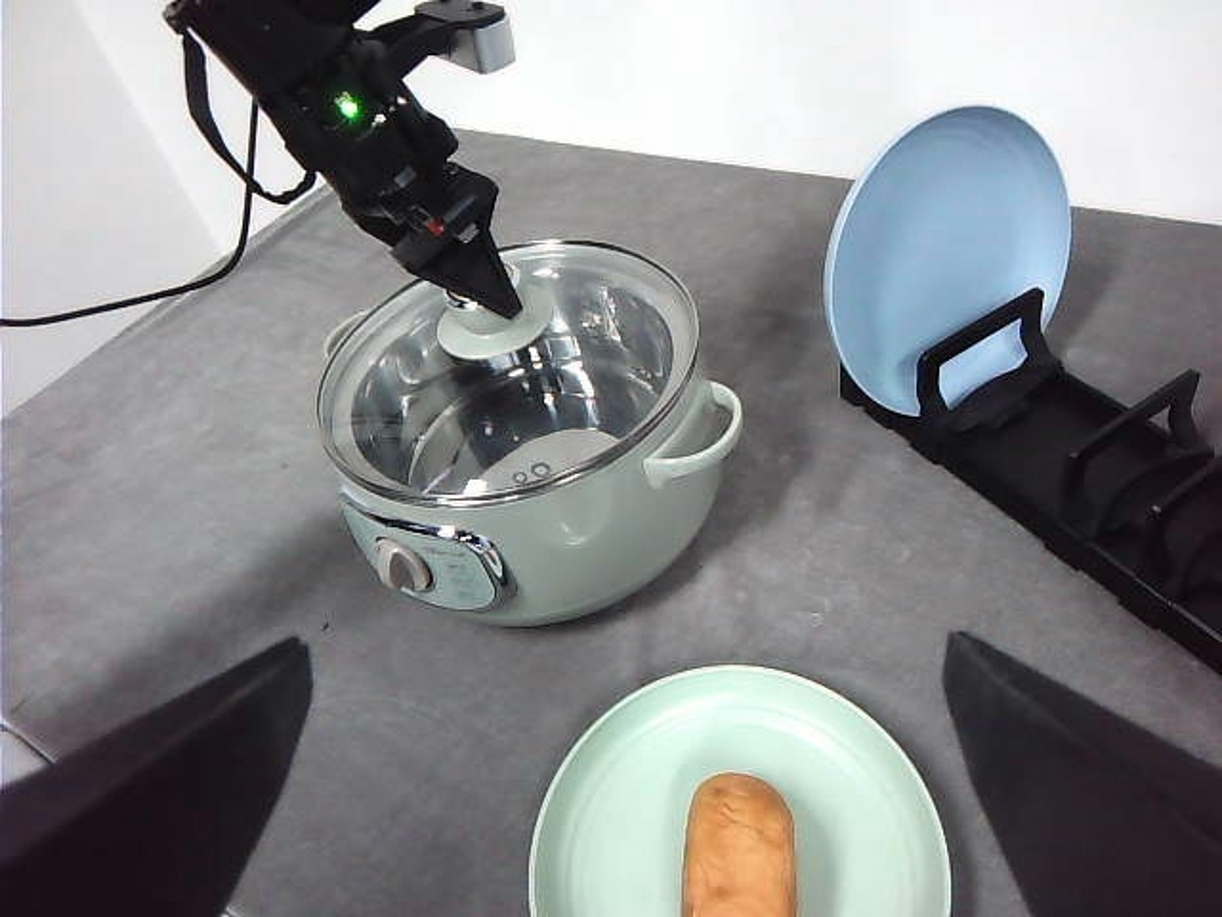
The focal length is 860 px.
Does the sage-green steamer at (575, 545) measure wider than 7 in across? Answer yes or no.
yes

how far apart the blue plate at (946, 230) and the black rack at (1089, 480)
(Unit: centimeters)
around 18.7 cm

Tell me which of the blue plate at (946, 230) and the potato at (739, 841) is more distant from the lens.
the blue plate

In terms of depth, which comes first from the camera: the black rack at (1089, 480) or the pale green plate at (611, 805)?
the pale green plate

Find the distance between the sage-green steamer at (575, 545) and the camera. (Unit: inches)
around 18.9 in

